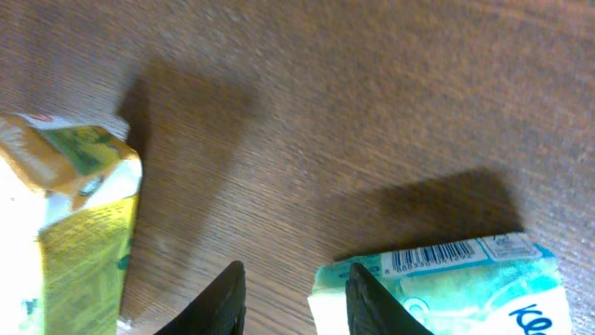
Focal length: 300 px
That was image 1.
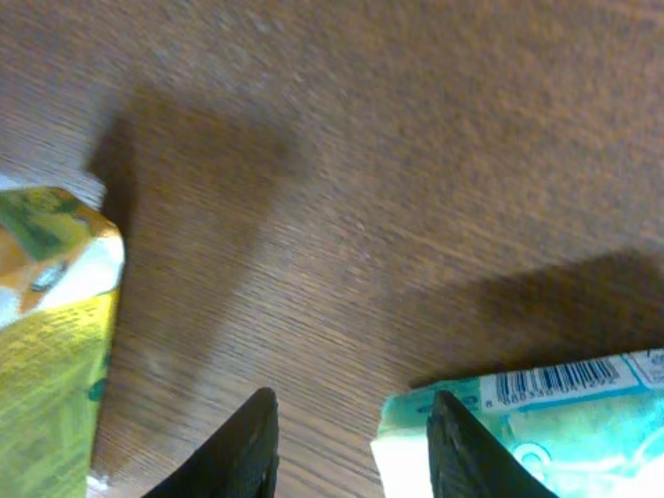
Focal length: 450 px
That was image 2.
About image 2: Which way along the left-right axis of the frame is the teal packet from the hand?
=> Right.
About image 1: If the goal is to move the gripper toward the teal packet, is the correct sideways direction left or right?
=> Right.
